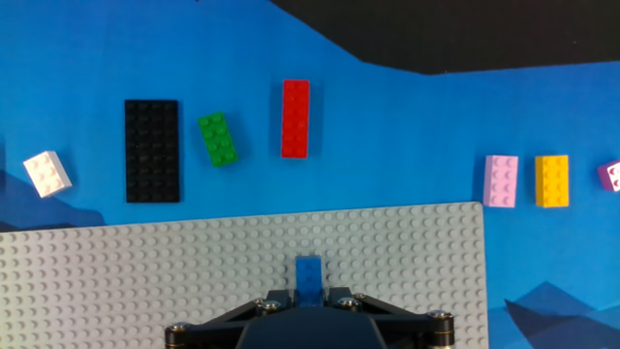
depth of the point at (139, 200)
A rough figure will do. 0.28 meters
So how far away from us is the point at (484, 27) in this picture? A rough figure will do. 0.28 meters
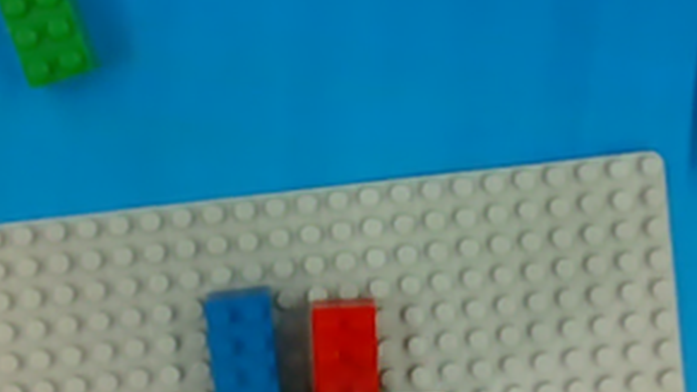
depth of the point at (92, 378)
A rough figure will do. 0.28 meters
So how far away from us is the point at (669, 54) in this picture? A rough figure will do. 0.27 meters
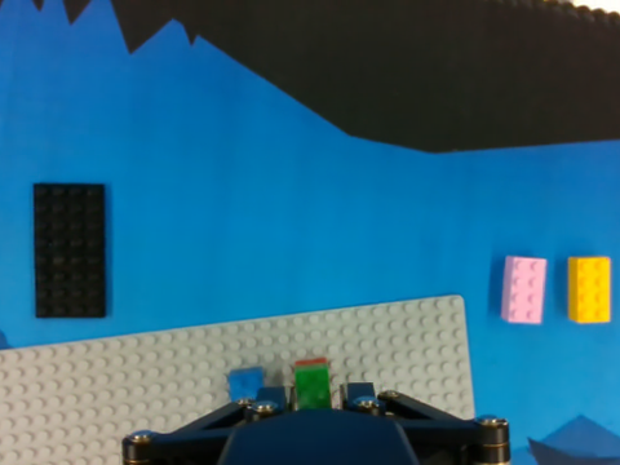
depth of the point at (222, 399)
A rough figure will do. 0.29 meters
So how far away from us is the point at (435, 437) in this picture? A rough figure will do. 0.14 meters
